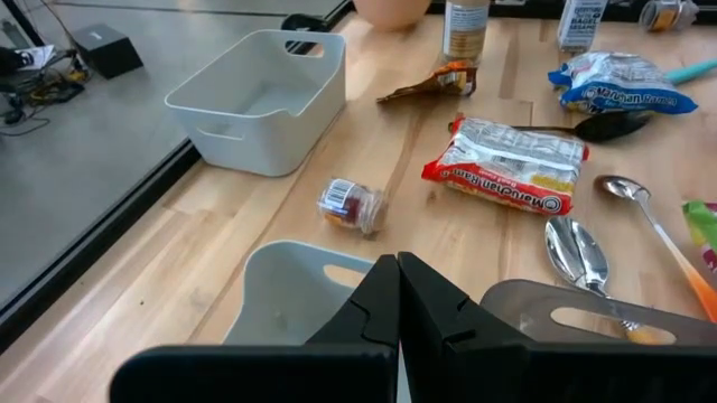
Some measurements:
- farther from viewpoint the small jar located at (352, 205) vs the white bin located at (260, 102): The white bin.
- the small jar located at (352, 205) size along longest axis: 5.7cm.
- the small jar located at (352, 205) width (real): 3.8cm.
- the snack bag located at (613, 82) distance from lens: 37.5cm.
